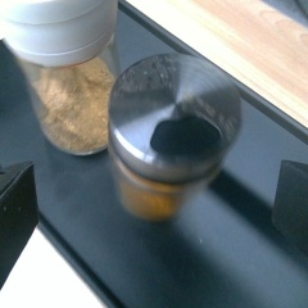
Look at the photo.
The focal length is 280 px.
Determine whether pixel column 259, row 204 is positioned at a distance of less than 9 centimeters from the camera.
no
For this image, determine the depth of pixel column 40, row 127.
roughly 22 centimeters
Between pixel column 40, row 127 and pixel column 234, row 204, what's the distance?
roughly 16 centimeters
